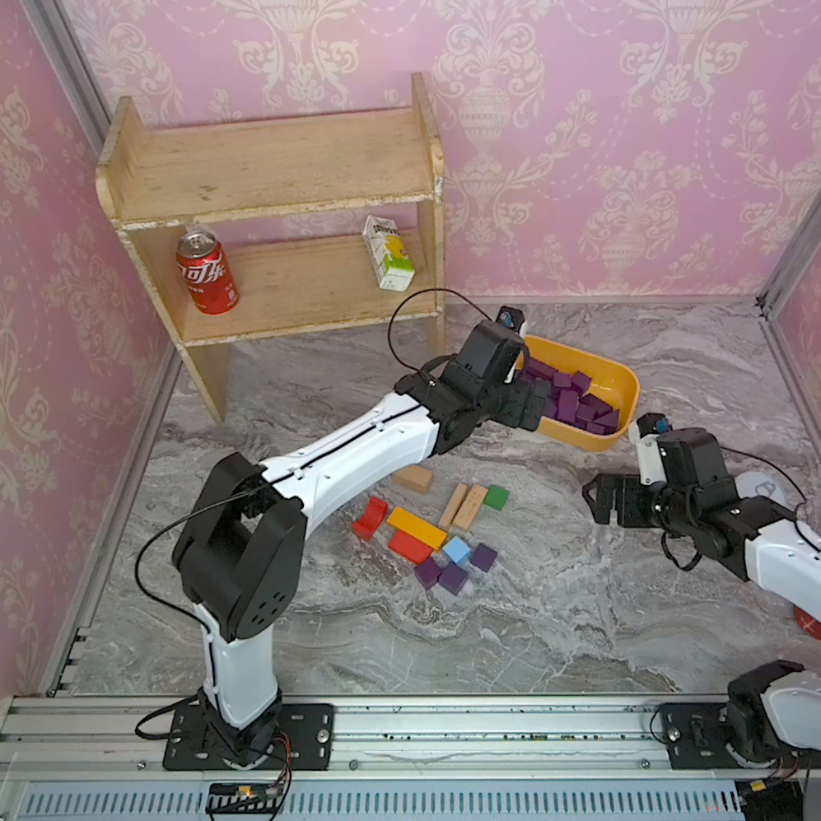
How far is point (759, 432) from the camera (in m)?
1.04
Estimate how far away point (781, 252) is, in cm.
117.6
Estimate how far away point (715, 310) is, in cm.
122.1
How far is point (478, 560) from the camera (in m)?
0.89
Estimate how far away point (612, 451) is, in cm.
100.9
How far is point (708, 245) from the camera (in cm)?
116.2
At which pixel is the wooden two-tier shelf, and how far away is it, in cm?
(258, 229), 113.3 cm
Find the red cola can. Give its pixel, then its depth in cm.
(202, 264), 83.9 cm
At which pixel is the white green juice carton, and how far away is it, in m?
(393, 268), 0.905 m
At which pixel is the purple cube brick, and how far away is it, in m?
(452, 577), 0.862 m
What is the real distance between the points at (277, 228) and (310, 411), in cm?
35.0
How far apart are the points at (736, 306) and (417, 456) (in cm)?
89.9
